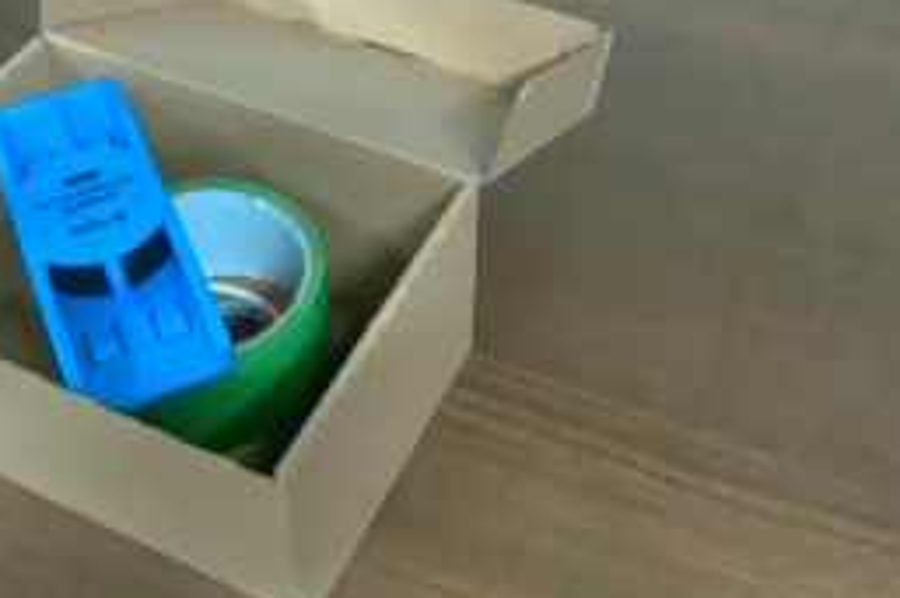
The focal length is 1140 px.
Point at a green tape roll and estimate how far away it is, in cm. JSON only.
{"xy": [257, 246], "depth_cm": 43.1}
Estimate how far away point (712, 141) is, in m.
0.557
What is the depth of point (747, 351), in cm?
47.5
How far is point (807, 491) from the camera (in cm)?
43.2
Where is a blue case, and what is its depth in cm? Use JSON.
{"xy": [127, 302], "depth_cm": 37.5}
